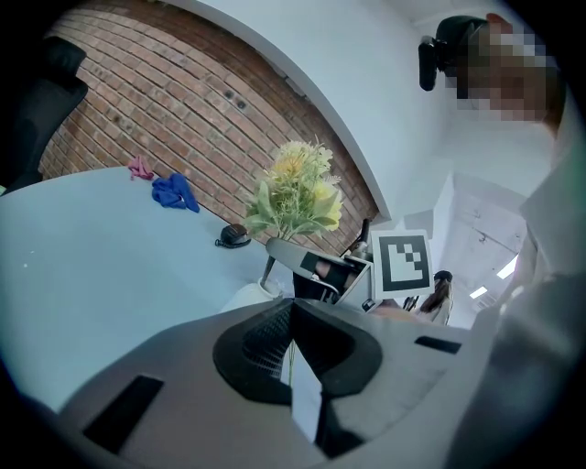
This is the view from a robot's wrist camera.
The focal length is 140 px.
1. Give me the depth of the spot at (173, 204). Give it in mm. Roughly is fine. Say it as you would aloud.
Three hundred fifty-four millimetres
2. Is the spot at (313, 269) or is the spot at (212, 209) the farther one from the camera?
The spot at (212, 209)
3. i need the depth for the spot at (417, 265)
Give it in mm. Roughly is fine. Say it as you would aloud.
One hundred three millimetres
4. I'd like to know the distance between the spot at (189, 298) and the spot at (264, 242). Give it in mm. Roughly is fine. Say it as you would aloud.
Five hundred twenty-six millimetres
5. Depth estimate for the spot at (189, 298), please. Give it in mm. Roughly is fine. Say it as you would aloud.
Two hundred three millimetres
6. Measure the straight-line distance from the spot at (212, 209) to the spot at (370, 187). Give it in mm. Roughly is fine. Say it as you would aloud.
Eight hundred seventy millimetres
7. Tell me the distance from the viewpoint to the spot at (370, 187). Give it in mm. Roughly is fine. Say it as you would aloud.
Seven hundred fifty-four millimetres
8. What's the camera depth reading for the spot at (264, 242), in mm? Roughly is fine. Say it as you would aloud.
Seven hundred twenty-three millimetres
